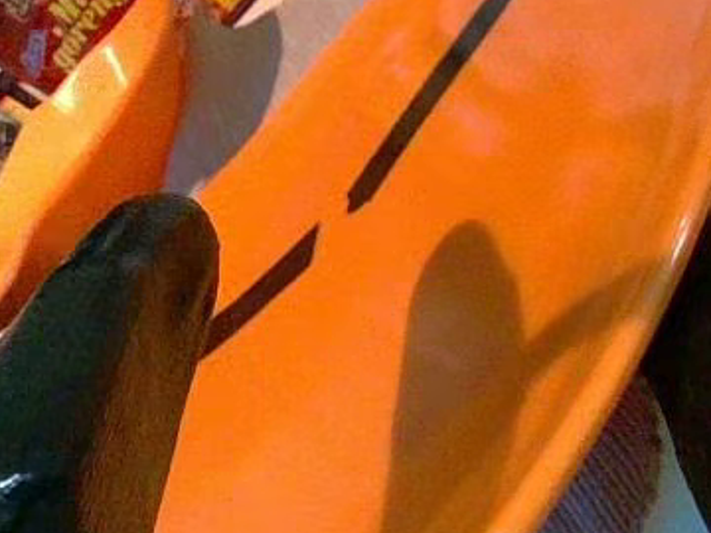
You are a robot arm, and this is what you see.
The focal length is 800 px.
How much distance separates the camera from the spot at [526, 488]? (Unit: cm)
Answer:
7 cm
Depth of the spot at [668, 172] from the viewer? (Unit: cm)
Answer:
8 cm
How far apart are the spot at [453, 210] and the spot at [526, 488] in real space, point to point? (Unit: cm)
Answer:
7 cm
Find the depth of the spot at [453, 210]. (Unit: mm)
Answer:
139 mm
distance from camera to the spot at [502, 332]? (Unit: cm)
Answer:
11 cm
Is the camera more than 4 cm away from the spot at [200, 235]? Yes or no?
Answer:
yes
